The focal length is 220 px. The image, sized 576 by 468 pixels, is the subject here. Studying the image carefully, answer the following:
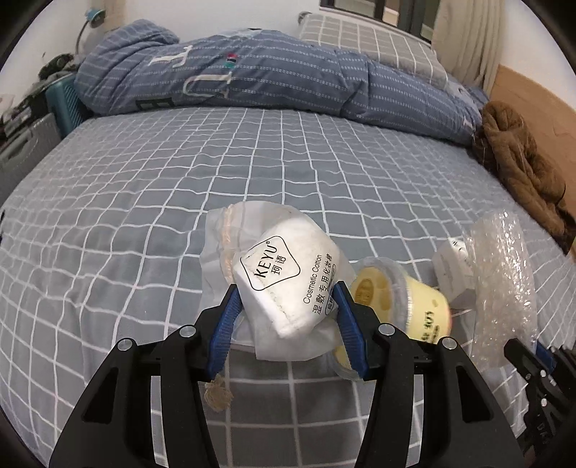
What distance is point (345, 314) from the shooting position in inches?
3.58

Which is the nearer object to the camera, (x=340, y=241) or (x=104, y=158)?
(x=340, y=241)

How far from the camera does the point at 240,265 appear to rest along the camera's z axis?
0.345 feet

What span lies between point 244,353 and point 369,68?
28.75 inches

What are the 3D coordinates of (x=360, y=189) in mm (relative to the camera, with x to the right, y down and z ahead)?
(112, -70, 315)

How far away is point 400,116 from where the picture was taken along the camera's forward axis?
556 mm

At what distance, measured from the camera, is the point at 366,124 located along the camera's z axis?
0.594m

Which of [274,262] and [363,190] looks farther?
[363,190]

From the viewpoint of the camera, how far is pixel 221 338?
0.080m

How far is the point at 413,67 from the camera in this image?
0.528 metres

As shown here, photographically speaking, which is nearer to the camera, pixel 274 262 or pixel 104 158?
pixel 274 262

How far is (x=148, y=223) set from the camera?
0.218 m

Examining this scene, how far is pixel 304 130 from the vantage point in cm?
47.3

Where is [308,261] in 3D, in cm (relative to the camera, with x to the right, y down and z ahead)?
(1.1, 1.2, 10.7)

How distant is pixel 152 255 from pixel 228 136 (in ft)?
1.032

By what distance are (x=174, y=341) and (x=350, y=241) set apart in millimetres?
204

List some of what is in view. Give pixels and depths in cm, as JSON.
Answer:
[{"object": "white KEYU cotton-pad pack", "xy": [284, 277], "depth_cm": 10.0}, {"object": "checked bed sheet", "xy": [180, 187], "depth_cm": 27.4}, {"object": "yellow yogurt cup", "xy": [414, 306], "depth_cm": 10.9}]

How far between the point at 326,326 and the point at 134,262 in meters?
0.192
